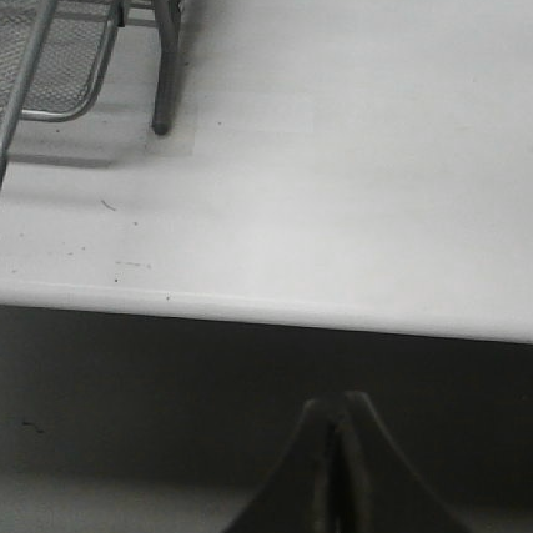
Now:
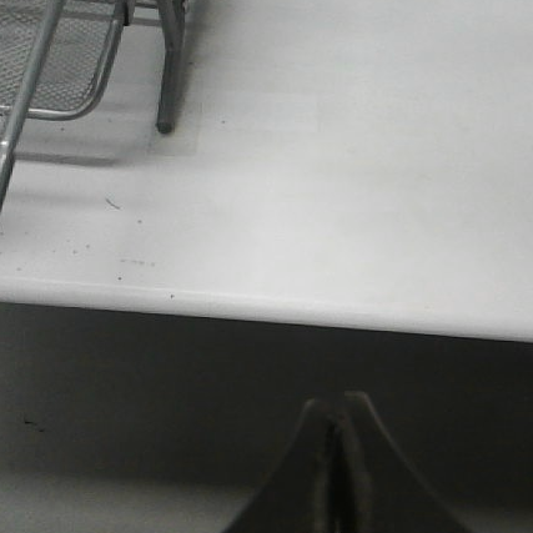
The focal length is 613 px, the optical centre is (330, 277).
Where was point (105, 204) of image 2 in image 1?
[100, 205]
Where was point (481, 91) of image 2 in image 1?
[478, 91]
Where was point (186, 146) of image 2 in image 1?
[182, 147]
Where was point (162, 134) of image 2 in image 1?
[159, 135]
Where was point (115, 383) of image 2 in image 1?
[113, 384]
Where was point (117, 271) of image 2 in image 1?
[113, 273]
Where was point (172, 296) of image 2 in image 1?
[168, 298]
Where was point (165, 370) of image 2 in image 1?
[163, 370]
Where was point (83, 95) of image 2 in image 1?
[77, 96]
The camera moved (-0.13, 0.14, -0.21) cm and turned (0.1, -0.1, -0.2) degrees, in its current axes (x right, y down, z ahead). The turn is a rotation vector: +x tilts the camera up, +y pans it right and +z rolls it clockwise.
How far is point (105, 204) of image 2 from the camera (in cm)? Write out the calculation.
Match in image 1: (100, 205)
Lens distortion: small
Corrected for the turn = (100, 205) rotated by (-0.1, 0.1, 0.2) degrees = (102, 205)
Parallax in x = 102 - 105 = -3 px, too small to triangulate
Depth by eye: about 37.5 cm
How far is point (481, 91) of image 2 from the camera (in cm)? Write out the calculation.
Match in image 1: (478, 91)
Lens distortion: small
Corrected for the turn = (478, 91) rotated by (-0.1, 0.1, 0.2) degrees = (480, 93)
Parallax in y = 93 - 91 = 2 px, too small to triangulate
Depth by eye: about 41.5 cm
